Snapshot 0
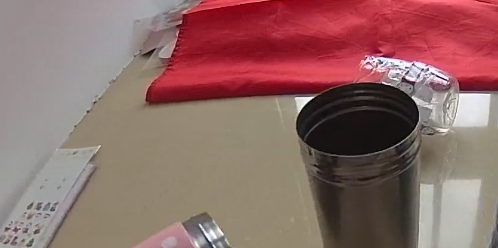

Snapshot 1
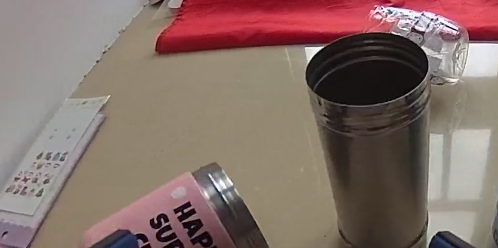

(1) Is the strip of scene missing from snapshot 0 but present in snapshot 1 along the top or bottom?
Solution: bottom
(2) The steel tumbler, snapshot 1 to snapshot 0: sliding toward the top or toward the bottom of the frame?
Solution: toward the bottom
